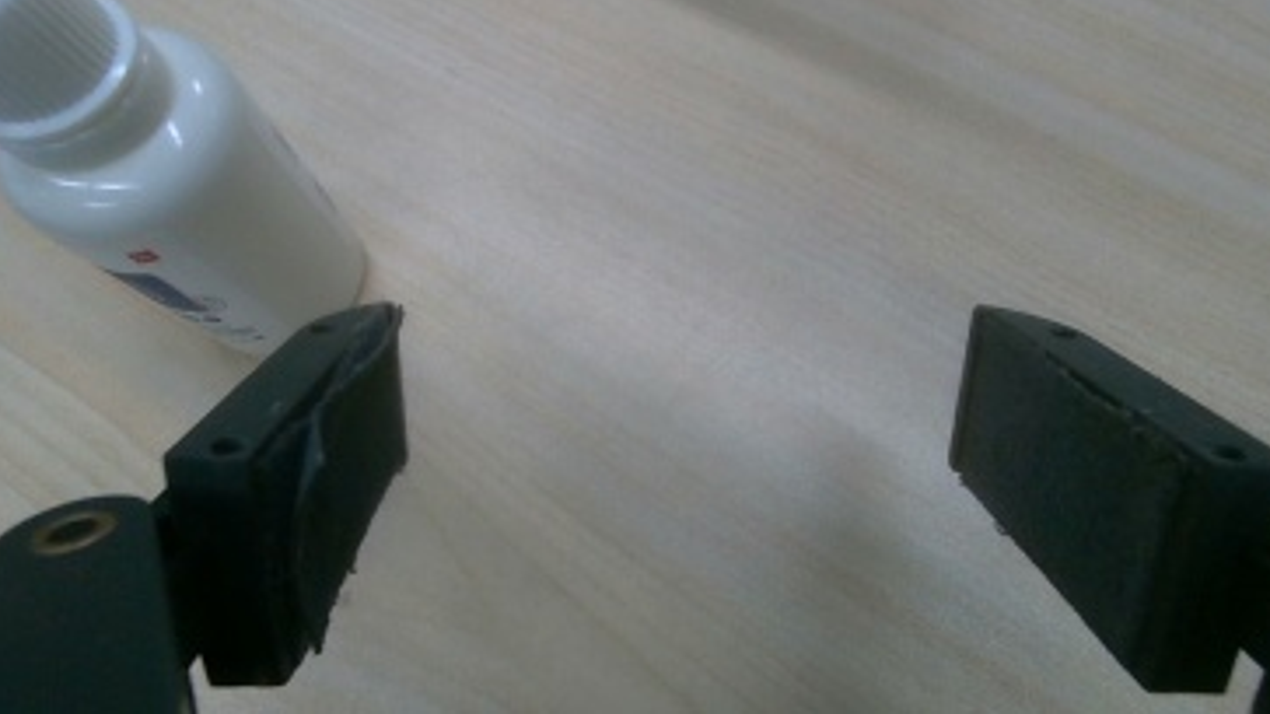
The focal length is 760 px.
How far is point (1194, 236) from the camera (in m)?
0.13
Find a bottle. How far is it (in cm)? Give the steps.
Pixel: (152, 173)
Opposite edges: (28, 218), (149, 29)
Span in pixels = √((149 - 28)² + (218 - 29)²) = 224 px
Physical span ≈ 2.5 cm
Distance = focal length · physical span / span in pixels = 760 · 2.5 / 224 = 8.5 cm
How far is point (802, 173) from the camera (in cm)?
14.0
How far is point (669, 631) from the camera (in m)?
0.11
